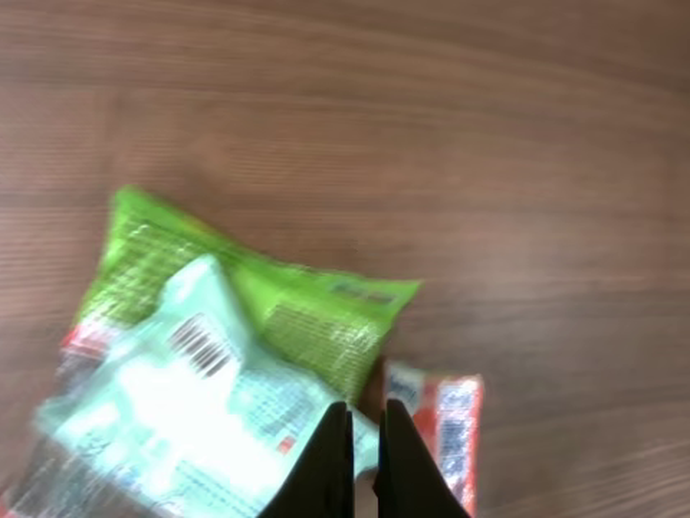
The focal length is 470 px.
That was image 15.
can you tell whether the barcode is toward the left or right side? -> left
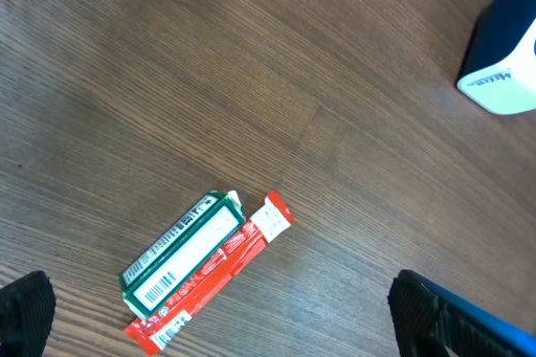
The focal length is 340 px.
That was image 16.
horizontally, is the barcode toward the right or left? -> left
